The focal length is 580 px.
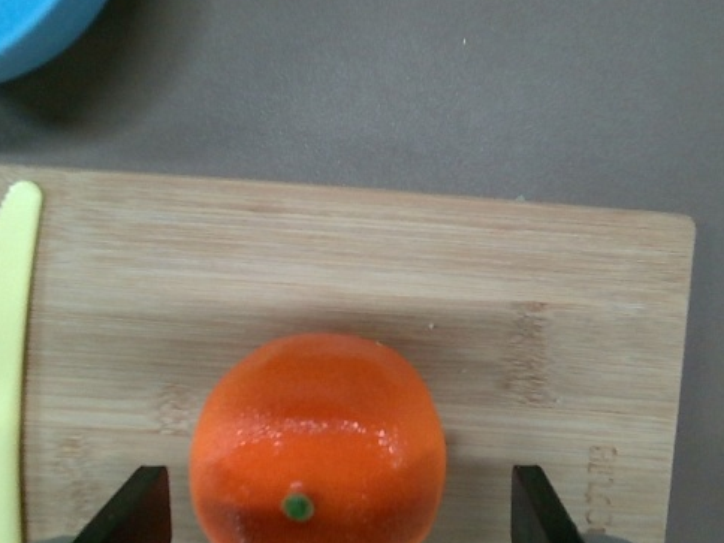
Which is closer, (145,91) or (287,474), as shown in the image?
(287,474)

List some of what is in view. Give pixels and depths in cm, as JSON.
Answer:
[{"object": "orange", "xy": [317, 477], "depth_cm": 14.8}]

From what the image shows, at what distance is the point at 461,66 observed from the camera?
211 millimetres

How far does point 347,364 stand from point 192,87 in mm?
120

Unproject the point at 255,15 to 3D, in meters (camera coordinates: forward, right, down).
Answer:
(0.211, -0.039, -0.094)

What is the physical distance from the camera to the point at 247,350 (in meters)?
0.205

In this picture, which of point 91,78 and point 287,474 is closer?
point 287,474

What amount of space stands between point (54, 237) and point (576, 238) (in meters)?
0.182

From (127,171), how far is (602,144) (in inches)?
6.93

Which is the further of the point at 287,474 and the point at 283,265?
the point at 283,265

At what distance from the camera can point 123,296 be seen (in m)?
0.204

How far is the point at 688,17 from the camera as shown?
20.8 centimetres

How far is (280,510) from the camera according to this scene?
14.8 cm

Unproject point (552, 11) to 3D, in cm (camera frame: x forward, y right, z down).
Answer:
(20.9, 7.0, -9.6)

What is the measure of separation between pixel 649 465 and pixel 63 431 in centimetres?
20.9

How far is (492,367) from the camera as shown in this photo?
0.204 meters

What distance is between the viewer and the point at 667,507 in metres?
0.206

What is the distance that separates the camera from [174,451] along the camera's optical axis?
0.207 m
